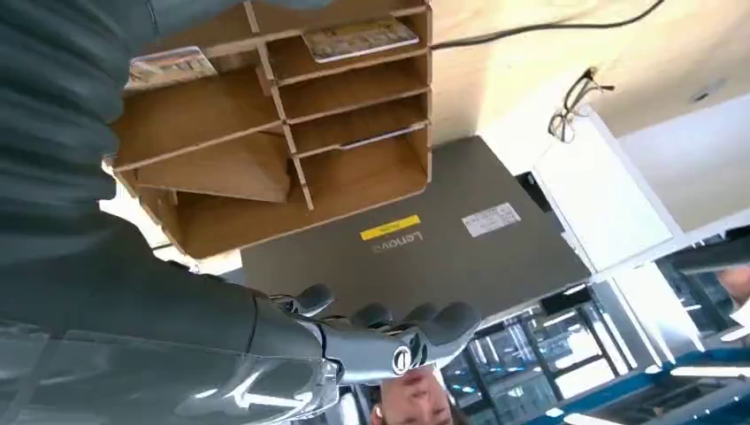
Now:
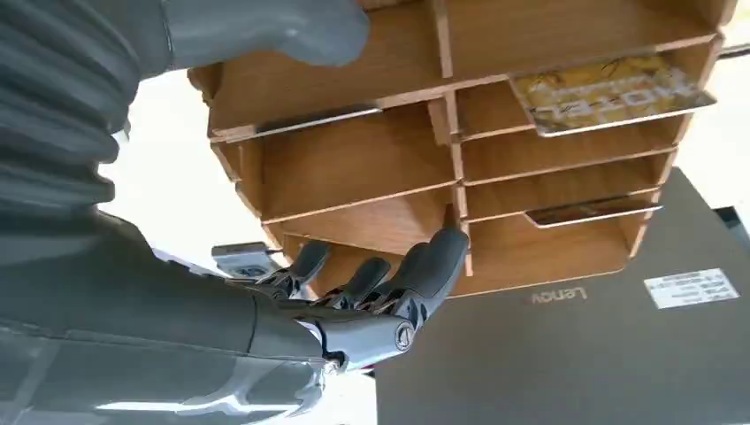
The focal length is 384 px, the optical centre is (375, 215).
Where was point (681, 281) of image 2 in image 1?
[485, 215]
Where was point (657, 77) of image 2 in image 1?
[391, 28]
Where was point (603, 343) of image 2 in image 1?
[437, 269]
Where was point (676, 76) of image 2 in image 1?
[401, 27]
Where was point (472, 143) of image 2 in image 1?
[288, 90]
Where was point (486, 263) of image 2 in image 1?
[325, 199]
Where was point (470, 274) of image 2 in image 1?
[311, 208]
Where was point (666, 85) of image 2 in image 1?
[395, 32]
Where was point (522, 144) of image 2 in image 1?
[325, 90]
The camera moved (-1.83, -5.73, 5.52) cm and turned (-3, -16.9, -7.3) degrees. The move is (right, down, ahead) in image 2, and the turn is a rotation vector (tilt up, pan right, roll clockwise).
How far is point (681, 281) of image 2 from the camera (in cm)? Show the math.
In image 1: (485, 215)
Lens distortion: small
Corrected for the turn = (485, 215) rotated by (3, 16.9, 7.3) degrees = (623, 217)
Disparity in y = 217 − 281 = -64 px
Pixels from centre = 217 − 215 = 2 px
Depth = (focal length × move down − pixels from centre × move ahead) / disparity = (384 × (-5.73) − 2 × 5.52) / (-64) = (-2200.32 − 11.04) / (-64) = -2211.36 / (-64) = 34.6 cm
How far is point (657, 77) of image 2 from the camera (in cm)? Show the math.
In image 1: (391, 28)
Lens distortion: small
Corrected for the turn = (391, 28) rotated by (3, 16.9, 7.3) degrees = (540, 0)
Disparity in x = 540 − 657 = -117 px
Pixels from centre = 540 − 375 = 165 px
Depth = (focal length × move right − pixels from centre × move ahead) / disparity = (384 × (-1.83) − 165 × 5.52) / (-117) = (-702.72 − 910.8) / (-117) = -1613.52 / (-117) = 13.8 cm
